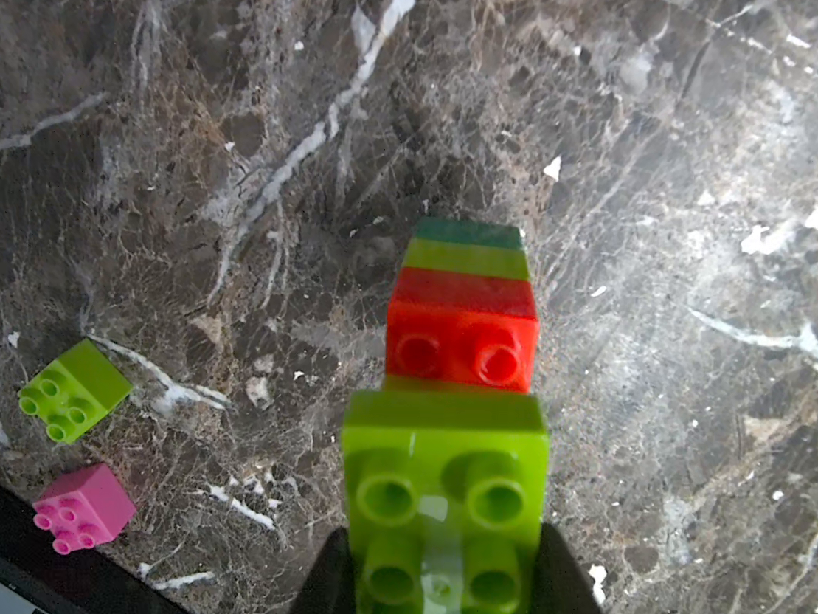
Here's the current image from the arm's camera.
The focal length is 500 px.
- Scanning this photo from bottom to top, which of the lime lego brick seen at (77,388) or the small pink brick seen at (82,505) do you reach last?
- the lime lego brick
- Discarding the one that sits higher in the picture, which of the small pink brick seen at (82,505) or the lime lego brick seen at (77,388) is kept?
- the small pink brick
